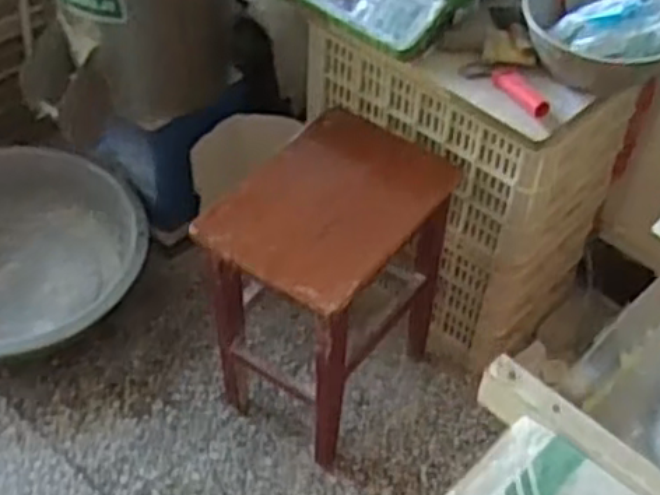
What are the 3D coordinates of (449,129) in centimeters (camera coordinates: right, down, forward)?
(19.1, -18.4, 142.8)

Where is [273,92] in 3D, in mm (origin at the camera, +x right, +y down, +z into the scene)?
(-120, -327, 1945)

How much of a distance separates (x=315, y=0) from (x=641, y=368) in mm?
765

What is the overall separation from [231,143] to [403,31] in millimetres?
551

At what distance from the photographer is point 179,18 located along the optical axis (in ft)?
5.398

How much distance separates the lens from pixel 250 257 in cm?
126.2

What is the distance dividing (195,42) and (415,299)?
0.625 metres

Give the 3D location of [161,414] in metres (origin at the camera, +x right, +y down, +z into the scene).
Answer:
(-0.311, 0.312, 1.629)

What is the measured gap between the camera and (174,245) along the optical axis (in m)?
1.836

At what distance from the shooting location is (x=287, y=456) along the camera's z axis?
1611 mm

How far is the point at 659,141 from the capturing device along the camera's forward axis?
162.8 centimetres

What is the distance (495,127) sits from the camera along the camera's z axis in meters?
1.328

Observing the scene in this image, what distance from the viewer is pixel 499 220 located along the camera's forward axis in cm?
146.3

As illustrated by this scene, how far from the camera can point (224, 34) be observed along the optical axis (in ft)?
5.609

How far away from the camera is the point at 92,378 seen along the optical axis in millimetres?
1682
